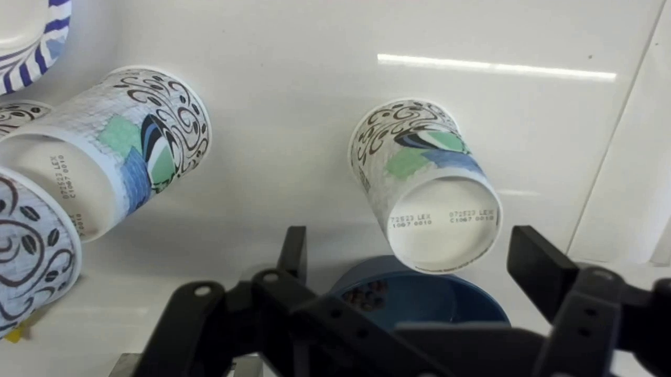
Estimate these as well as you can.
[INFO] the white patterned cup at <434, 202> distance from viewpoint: 7.8 inches
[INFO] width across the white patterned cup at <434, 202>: 2.4 inches
